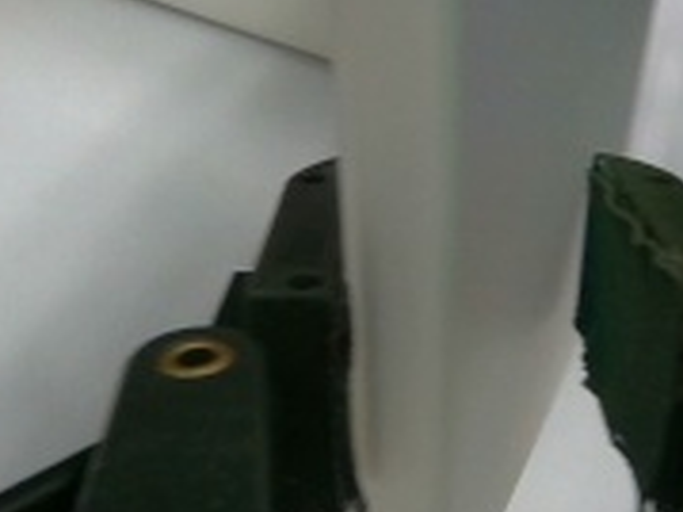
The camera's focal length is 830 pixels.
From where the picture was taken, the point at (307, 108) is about 31 cm away.
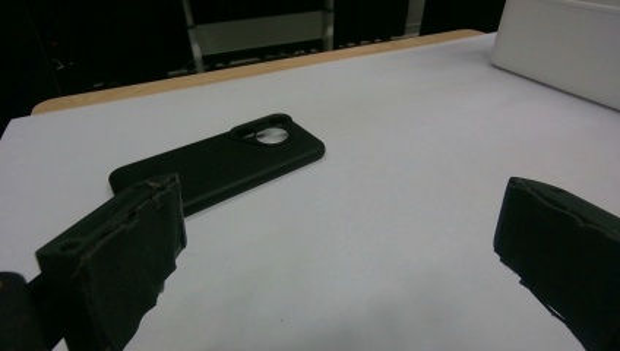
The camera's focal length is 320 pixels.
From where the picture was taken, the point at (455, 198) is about 23 cm away.
